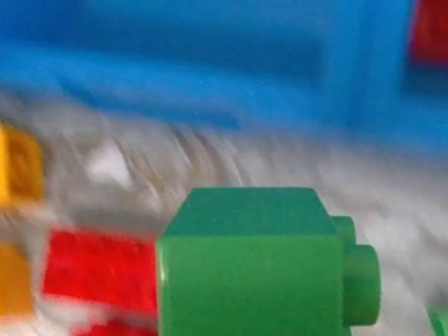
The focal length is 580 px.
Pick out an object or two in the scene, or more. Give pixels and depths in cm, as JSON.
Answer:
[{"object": "upright green lego", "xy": [249, 318], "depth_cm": 6.3}]

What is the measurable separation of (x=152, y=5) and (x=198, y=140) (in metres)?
0.070

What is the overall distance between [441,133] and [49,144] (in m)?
0.182

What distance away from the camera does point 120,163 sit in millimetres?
276

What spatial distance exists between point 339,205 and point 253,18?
96mm

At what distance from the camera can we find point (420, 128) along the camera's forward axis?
0.645 feet

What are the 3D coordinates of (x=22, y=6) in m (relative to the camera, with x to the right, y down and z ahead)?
(-0.081, -0.065, 0.244)

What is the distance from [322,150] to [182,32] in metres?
0.087

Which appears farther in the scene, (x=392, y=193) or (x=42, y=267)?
(x=42, y=267)

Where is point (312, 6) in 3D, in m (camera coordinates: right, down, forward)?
(0.041, -0.074, 0.269)

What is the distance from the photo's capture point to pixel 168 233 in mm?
65

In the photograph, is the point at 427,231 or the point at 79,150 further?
the point at 79,150

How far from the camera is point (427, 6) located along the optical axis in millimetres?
239

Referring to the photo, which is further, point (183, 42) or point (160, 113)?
point (183, 42)

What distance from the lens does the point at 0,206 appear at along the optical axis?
26.5 centimetres

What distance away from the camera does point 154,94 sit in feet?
0.724

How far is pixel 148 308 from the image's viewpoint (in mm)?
241

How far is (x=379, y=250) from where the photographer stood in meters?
0.247
